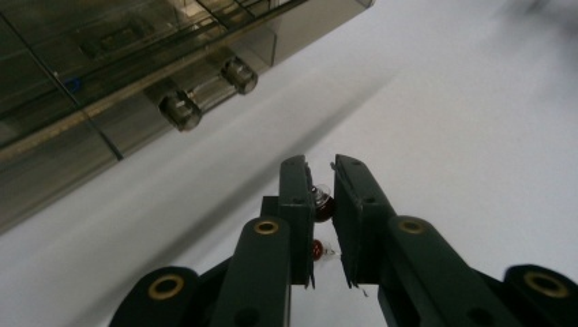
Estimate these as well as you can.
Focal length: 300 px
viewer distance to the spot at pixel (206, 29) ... 185 millimeters.
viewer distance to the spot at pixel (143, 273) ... 148 millimeters.
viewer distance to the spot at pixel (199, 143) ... 187 millimeters.
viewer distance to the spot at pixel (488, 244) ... 177 millimeters.
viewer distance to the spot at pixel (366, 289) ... 157 millimeters.
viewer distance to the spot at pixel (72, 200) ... 161 millimeters.
